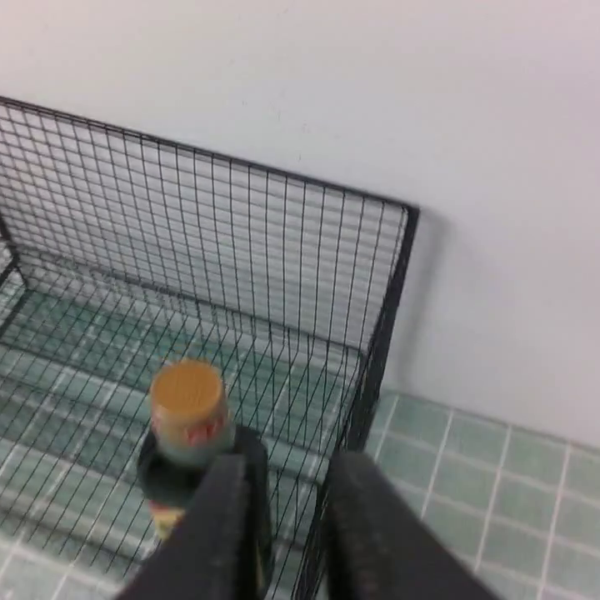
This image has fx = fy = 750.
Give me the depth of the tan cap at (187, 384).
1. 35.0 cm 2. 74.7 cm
1. 35.0 cm
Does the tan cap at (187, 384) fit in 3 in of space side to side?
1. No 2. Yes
2. Yes
